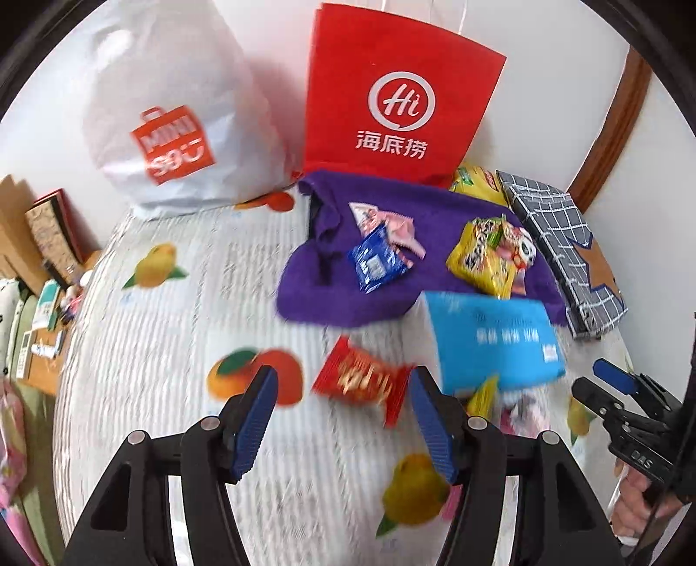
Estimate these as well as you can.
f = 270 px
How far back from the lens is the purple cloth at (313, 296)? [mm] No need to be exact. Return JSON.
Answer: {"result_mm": 223}
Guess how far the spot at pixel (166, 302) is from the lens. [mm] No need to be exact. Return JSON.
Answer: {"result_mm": 231}
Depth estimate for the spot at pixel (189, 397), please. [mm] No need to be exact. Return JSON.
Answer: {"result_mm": 187}
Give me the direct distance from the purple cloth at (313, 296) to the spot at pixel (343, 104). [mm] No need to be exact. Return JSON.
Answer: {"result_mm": 236}
